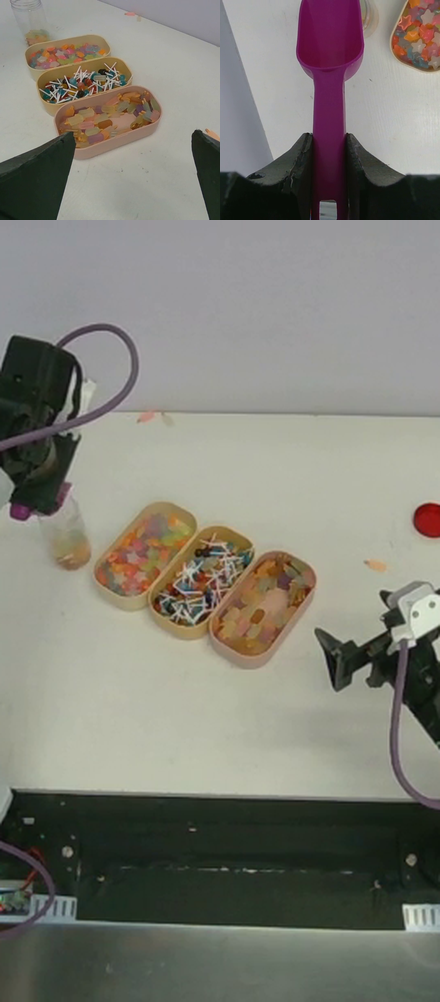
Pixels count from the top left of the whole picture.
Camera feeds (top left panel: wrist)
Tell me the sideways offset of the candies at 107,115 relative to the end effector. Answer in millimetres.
Left: 52 mm
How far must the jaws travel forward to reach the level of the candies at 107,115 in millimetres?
161 mm
